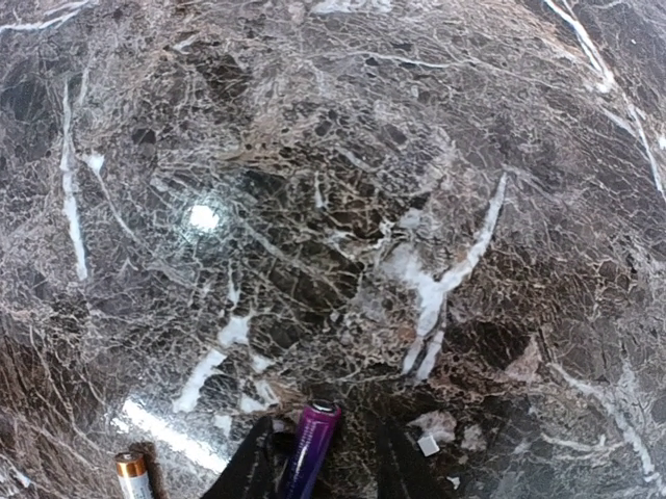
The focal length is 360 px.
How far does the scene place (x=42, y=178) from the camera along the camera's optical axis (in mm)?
107

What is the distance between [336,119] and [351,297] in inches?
2.18

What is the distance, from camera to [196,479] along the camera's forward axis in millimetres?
94

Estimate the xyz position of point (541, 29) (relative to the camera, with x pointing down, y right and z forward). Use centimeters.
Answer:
(-9.4, 9.3, 11.2)

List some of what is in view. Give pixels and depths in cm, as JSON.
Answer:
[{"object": "dark purplish battery", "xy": [309, 447], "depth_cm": 8.9}, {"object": "pale battery", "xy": [131, 476], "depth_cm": 8.6}]

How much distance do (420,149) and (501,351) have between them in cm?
6.8

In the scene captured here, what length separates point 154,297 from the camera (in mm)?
101

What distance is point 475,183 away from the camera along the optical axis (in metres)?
0.104

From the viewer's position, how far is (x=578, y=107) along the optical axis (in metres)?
0.108

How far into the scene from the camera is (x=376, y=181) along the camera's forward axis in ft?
0.343

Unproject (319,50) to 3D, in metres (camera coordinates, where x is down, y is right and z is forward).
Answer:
(-0.069, -0.001, 0.111)

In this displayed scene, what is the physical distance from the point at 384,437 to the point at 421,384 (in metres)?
0.020

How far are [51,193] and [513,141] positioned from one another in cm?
16.8

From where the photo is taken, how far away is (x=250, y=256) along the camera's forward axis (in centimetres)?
10.2

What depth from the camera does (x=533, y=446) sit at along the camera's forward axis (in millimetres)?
94
